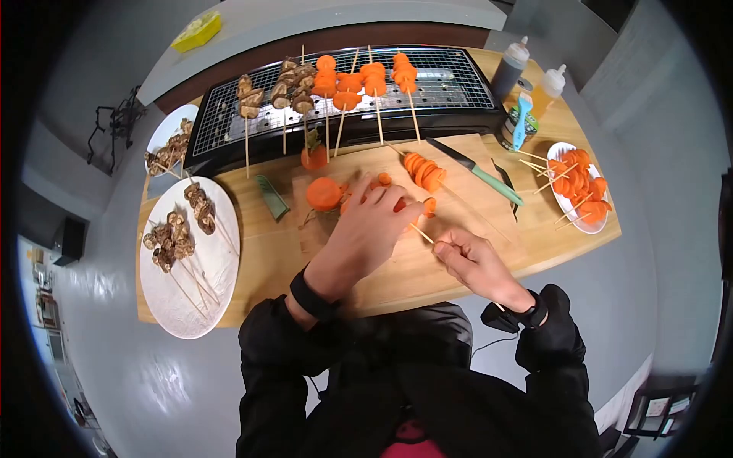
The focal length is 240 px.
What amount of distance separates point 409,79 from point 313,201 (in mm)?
251

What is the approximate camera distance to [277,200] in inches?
14.31

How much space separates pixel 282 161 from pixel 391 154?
0.640 ft

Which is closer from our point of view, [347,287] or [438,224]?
[347,287]

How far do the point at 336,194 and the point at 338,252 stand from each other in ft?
0.38

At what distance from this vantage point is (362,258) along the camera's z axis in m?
0.24

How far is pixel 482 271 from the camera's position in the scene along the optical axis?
9.96 inches

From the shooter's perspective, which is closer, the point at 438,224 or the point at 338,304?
the point at 338,304

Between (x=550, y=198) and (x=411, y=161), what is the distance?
0.29 meters

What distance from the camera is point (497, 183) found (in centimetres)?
34.6

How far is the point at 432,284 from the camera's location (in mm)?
317

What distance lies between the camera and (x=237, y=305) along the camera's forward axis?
323 millimetres

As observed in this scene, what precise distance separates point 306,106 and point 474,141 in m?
0.29

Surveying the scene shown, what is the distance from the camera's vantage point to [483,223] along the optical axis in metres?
0.34

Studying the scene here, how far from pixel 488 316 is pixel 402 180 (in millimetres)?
243

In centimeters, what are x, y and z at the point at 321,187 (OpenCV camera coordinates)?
(-7.9, -5.5, 32.1)

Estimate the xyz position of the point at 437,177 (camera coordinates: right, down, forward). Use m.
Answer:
(0.086, -0.071, 0.329)

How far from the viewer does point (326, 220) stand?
33.9 centimetres

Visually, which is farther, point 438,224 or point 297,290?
point 438,224

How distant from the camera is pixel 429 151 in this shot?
1.215 feet

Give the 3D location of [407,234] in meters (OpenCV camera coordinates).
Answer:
(0.041, 0.011, 0.335)
